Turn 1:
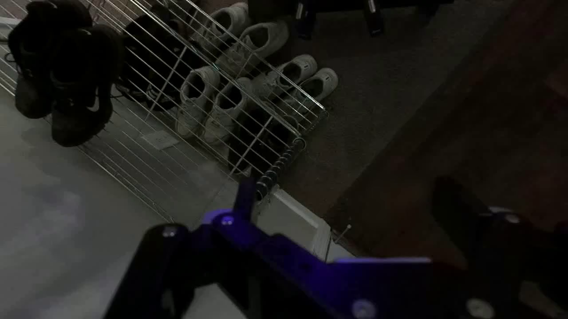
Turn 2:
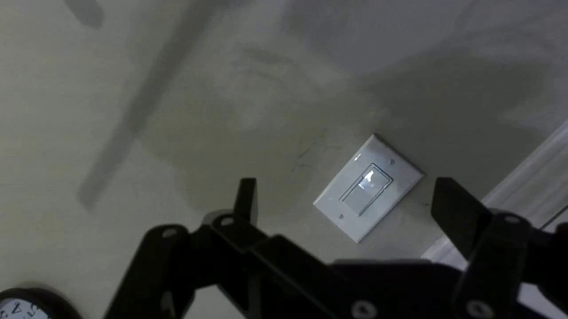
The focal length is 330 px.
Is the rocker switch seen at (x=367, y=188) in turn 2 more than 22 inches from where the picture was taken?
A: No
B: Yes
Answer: A
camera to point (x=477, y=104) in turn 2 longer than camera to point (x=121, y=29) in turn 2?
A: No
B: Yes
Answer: A
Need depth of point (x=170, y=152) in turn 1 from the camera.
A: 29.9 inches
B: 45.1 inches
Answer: B
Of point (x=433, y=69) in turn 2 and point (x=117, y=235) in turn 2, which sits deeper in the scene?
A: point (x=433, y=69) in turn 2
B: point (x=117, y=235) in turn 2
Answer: B
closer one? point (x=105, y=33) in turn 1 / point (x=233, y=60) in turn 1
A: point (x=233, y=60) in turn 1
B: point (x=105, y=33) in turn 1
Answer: B
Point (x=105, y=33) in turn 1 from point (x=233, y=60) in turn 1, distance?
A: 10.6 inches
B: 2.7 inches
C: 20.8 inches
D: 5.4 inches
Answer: C
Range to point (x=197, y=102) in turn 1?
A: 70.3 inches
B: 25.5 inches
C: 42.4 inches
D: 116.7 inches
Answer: C
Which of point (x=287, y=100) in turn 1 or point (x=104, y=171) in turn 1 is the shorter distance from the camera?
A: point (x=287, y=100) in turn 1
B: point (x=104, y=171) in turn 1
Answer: B
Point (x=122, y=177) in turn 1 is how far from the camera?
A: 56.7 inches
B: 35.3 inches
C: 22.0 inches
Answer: B
